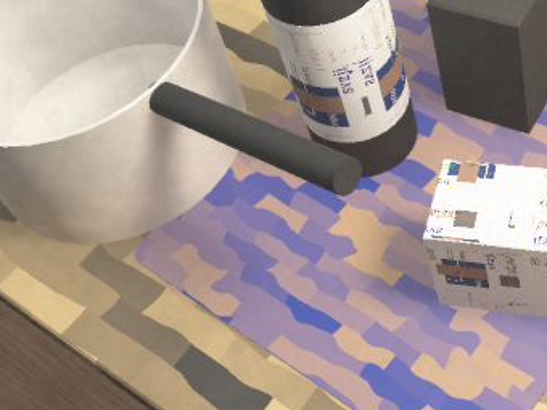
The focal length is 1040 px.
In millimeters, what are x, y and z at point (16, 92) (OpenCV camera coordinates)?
(-198, -88, 843)

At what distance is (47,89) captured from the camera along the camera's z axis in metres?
0.86

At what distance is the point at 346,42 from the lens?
2.060ft

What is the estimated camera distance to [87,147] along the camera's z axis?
67.3 cm

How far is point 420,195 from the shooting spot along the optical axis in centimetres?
71.0

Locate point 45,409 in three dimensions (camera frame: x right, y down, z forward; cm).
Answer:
(-30.2, 27.4, 146.1)

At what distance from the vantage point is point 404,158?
73.1cm

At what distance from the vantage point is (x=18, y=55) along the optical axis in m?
0.83

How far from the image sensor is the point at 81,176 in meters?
0.69

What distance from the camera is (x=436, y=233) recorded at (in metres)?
0.59

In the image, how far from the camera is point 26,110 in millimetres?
853
